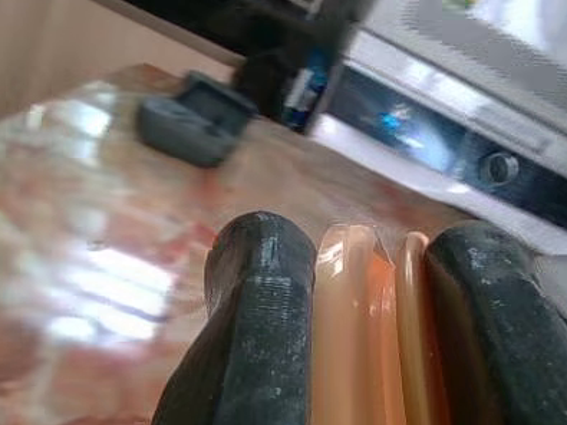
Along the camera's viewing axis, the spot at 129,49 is 95.2 cm out.
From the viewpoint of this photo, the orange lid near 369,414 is 7.7 cm away.
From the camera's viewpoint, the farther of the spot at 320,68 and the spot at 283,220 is the spot at 320,68.
